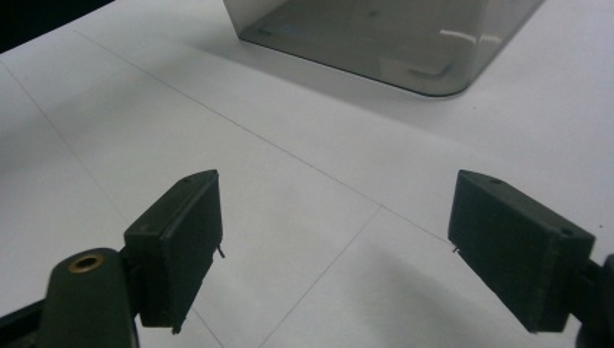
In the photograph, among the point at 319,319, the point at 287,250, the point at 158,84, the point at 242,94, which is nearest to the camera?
the point at 319,319

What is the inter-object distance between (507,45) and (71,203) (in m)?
0.308

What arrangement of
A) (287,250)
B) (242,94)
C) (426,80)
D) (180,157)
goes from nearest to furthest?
(287,250) → (426,80) → (180,157) → (242,94)

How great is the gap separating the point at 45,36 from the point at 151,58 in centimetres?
23.6

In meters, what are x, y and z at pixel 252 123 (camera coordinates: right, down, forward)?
(-0.037, -0.034, 0.216)

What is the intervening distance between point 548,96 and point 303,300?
174 millimetres

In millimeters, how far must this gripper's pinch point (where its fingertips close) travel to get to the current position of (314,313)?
53

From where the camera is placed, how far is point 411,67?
0.612ft

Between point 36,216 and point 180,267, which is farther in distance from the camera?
point 36,216

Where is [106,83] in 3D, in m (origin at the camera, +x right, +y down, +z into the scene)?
(-0.194, -0.088, 0.304)

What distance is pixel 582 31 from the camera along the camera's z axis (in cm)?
20.5

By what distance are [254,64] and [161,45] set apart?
0.446 ft

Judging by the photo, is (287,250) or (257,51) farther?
(257,51)

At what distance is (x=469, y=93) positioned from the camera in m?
0.190

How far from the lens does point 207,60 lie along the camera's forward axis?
0.291 meters

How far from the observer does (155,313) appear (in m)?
0.068

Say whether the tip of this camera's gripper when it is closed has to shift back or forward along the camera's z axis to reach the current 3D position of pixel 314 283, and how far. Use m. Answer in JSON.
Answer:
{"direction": "forward", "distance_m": 0.024}

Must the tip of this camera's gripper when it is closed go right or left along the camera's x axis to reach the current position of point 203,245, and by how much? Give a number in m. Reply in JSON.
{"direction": "left", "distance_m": 0.036}

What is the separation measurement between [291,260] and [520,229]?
97 millimetres

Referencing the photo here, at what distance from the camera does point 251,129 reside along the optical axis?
0.697ft

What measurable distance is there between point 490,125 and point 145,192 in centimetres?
20.6

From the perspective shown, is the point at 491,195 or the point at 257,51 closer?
the point at 491,195

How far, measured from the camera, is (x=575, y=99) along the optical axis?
0.171 metres

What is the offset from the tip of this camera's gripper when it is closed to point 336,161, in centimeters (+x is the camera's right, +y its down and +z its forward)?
(0.8, -1.3, 6.5)

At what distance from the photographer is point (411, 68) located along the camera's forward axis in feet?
0.615

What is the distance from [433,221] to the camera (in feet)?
0.468

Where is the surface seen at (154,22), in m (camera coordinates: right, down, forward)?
(-0.186, -0.185, 0.383)
